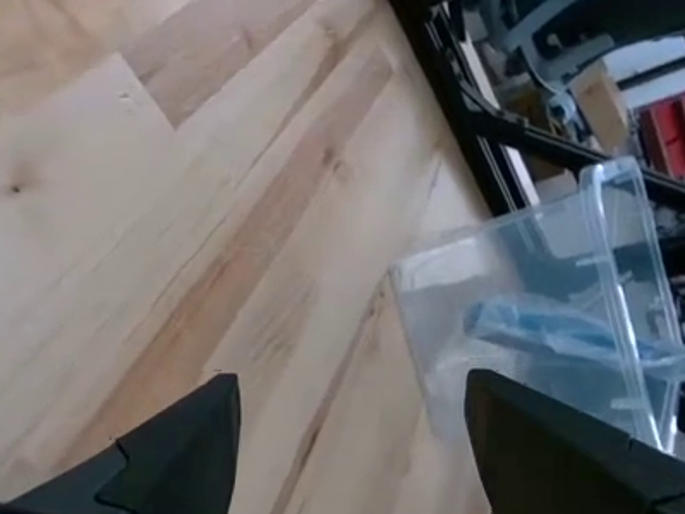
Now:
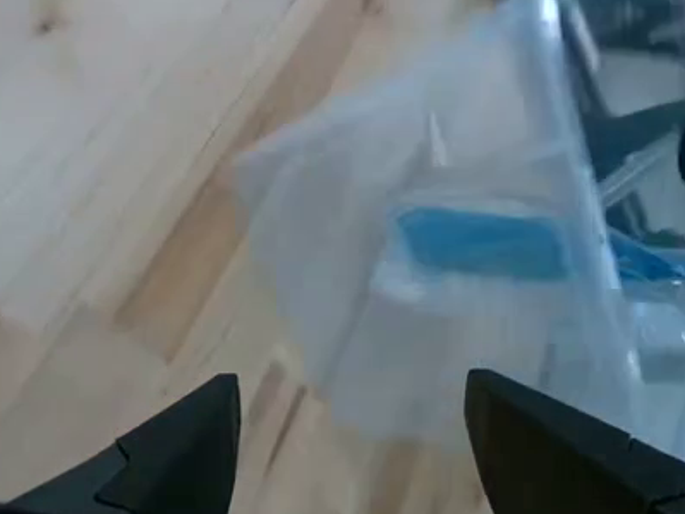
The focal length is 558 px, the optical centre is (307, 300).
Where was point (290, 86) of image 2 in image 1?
[252, 235]
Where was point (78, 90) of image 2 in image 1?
[42, 245]
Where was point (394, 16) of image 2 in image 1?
[354, 167]
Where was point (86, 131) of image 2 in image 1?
[45, 284]
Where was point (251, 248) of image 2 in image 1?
hidden
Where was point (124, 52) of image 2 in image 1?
[91, 208]
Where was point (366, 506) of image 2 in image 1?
out of view
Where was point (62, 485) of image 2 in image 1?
on the gripper
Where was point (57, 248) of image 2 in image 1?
[2, 400]
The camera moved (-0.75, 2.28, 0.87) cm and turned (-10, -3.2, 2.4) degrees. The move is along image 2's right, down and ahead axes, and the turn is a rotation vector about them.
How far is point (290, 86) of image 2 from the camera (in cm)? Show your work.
Same point in image 1: (252, 235)
Lens distortion: small
Without the rotation = (252, 235) rotated by (10, 3.2, -2.4) degrees = (277, 136)
Disparity in y = 136 - 86 = 50 px
Pixels from centre = 136 - 300 = -164 px
Depth = (focal length * move down - pixels from centre * move ahead) / disparity = (558 * 2.28 - (-164) * 0.87) / 50 = (1272.24 - (-142.68)) / 50 = 1414.92 / 50 = 28.3 cm
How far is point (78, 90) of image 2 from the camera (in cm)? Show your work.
Same point in image 1: (42, 245)
Lens distortion: small
Without the rotation = (42, 245) rotated by (10, 3.2, -2.4) degrees = (68, 157)
Disparity in y = 157 - 90 = 67 px
Pixels from centre = 157 - 300 = -143 px
Depth = (focal length * move down - pixels from centre * move ahead) / disparity = (558 * 2.28 - (-143) * 0.87) / 67 = (1272.24 - (-124.41)) / 67 = 1396.65 / 67 = 20.8 cm
